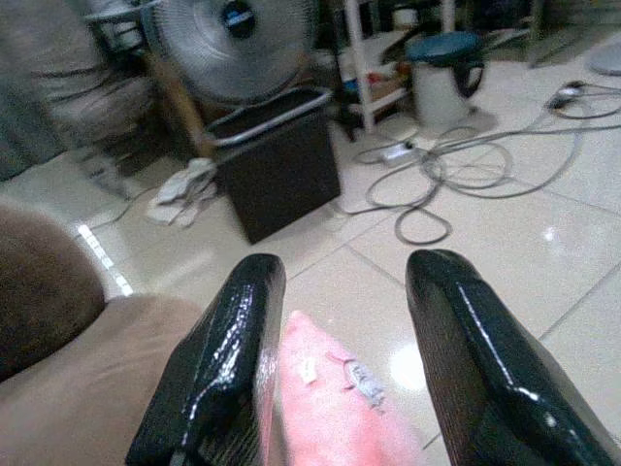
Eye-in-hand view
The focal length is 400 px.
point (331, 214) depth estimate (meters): 1.260
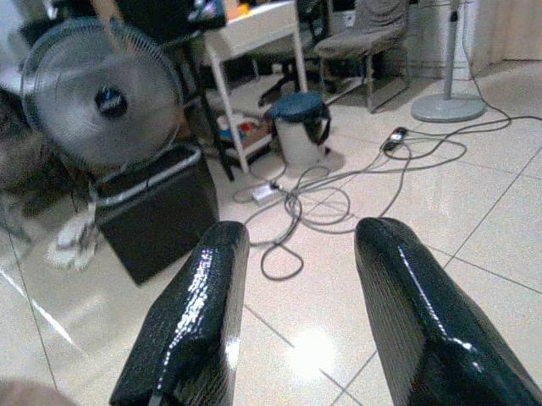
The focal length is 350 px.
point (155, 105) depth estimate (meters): 1.115
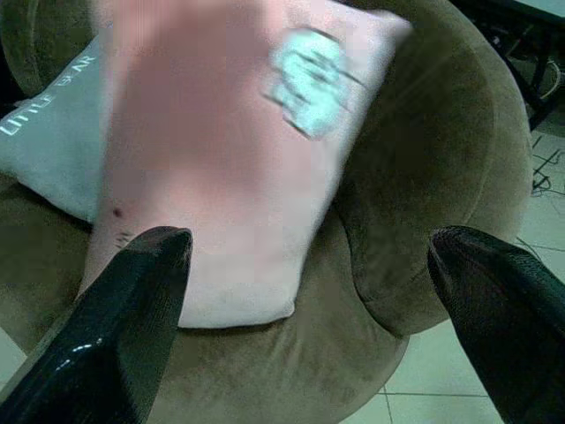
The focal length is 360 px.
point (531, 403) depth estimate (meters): 0.068
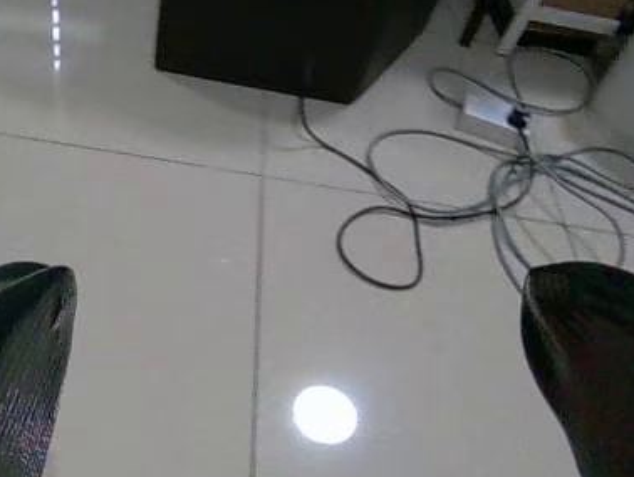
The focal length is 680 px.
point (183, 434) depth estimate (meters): 0.812
